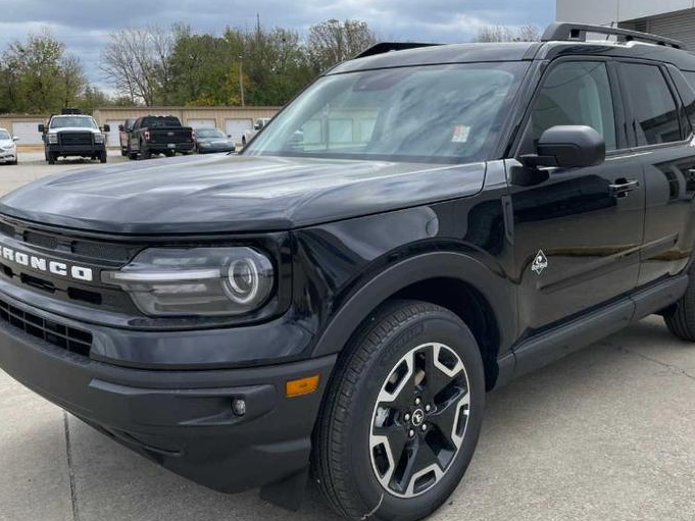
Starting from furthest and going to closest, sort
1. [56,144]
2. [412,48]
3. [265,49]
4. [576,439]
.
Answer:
[265,49]
[56,144]
[412,48]
[576,439]

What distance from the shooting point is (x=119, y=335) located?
88.2 inches

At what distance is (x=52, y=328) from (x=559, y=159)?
1.98 meters

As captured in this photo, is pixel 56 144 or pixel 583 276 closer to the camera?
pixel 583 276

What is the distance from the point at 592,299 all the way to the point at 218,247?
2004mm

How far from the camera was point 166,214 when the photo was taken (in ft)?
7.43

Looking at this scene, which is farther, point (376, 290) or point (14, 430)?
point (14, 430)

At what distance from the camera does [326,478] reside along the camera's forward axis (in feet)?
7.94

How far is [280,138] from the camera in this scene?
3.99 meters

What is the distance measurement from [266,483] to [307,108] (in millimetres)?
2314

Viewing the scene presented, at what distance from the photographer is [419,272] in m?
2.51

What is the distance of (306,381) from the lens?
7.30 feet

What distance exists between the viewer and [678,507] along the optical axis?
2723 millimetres

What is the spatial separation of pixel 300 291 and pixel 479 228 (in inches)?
33.9

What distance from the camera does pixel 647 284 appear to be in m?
3.90

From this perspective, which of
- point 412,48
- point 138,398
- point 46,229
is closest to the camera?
point 138,398

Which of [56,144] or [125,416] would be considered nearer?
[125,416]

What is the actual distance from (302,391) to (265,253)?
0.43 m

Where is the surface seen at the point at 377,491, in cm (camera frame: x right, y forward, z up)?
(10, 248, -78)

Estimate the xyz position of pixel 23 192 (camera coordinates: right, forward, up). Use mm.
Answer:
(-1263, 2942, 268)

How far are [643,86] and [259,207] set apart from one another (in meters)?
2.70

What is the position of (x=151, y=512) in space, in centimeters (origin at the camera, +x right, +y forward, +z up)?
(-75, 286, -97)

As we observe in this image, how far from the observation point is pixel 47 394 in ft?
8.33
